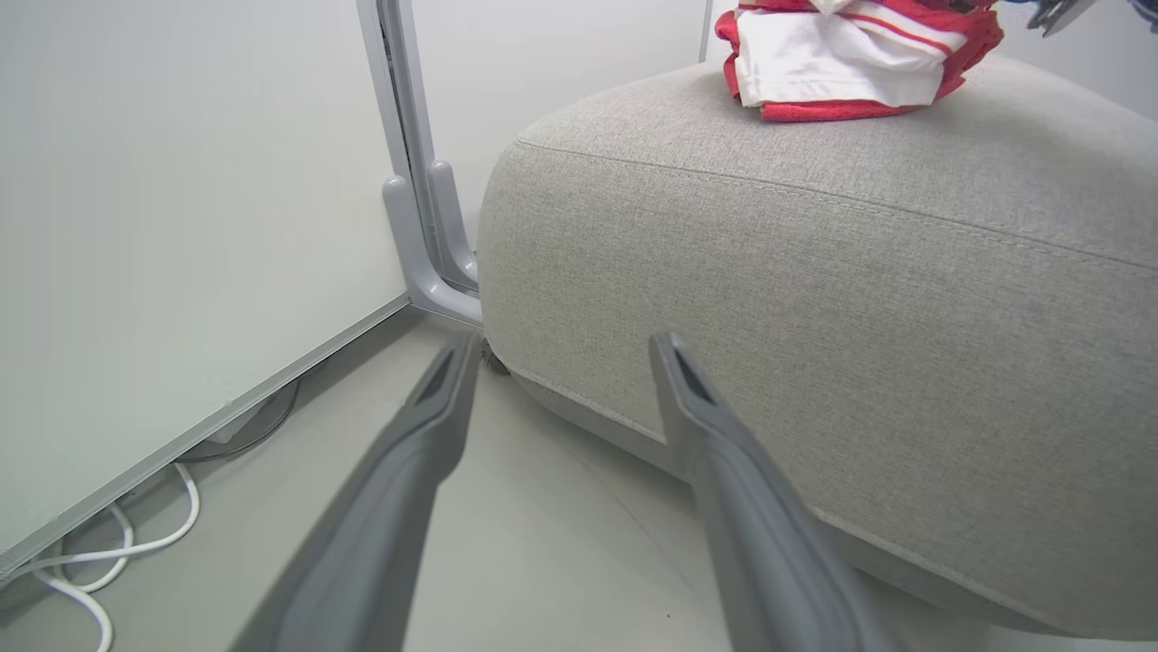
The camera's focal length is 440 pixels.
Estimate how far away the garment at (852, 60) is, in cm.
26.6
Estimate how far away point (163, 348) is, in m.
0.403
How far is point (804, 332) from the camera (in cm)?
26.6
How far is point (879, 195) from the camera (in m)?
0.241
